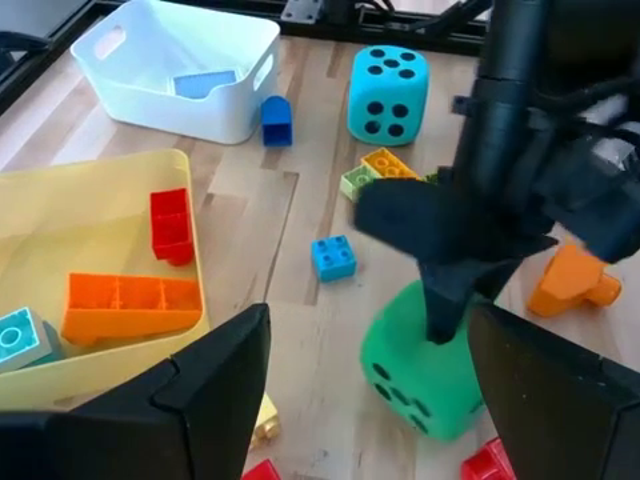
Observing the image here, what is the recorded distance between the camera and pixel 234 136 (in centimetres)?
48.2

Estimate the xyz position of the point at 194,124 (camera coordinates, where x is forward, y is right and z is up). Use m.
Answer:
(0.478, -0.138, 0.126)

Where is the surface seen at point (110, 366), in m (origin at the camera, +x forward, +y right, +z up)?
(0.289, -0.139, -0.084)

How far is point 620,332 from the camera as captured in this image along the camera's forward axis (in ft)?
1.169

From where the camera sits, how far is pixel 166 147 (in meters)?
0.490

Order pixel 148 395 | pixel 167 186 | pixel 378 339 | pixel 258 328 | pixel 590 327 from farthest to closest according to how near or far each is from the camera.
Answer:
pixel 167 186 → pixel 590 327 → pixel 378 339 → pixel 258 328 → pixel 148 395

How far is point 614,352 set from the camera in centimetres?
34.6

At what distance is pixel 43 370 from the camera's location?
0.273m

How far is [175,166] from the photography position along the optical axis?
0.394 meters

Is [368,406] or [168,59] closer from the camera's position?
[368,406]

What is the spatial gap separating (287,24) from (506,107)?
1.665ft

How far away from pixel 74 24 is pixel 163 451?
0.742 meters

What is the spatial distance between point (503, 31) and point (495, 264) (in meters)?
0.117

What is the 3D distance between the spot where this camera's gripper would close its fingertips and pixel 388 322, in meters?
0.183

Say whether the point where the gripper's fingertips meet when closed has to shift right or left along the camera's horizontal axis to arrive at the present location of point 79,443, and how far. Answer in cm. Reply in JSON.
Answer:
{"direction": "left", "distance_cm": 3.5}

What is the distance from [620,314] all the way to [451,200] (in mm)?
267

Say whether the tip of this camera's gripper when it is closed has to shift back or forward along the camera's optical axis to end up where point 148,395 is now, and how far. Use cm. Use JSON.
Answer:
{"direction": "back", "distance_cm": 4.7}

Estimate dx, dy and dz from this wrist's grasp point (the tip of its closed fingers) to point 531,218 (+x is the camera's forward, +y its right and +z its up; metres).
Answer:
(0.122, 0.102, 0.032)

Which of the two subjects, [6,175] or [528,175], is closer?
[528,175]

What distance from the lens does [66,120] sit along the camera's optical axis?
51.6cm

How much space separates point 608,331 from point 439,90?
35.9 centimetres

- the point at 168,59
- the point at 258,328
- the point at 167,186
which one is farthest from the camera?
the point at 168,59

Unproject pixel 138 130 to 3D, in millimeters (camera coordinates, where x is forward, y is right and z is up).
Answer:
(506, -211, 127)

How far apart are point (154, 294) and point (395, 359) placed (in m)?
0.187

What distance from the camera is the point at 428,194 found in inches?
8.49

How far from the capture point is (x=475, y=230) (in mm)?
215

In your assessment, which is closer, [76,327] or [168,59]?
[76,327]
